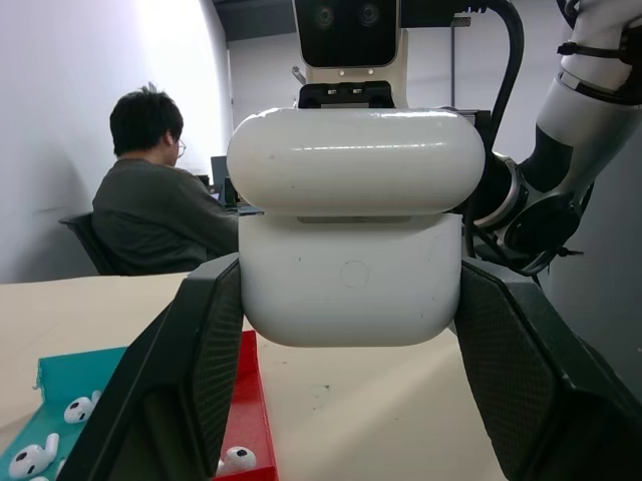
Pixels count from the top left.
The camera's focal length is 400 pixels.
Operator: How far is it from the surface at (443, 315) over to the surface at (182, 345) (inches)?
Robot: Just about 2.1 inches.
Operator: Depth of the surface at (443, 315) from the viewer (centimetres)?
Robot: Roughly 8.6 centimetres.
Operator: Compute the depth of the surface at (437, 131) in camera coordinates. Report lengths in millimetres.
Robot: Around 75 millimetres.
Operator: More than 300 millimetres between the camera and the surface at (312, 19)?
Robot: no
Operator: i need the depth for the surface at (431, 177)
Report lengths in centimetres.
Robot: Close to 7.4 centimetres.
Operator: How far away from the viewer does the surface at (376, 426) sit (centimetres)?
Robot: Roughly 25.6 centimetres.
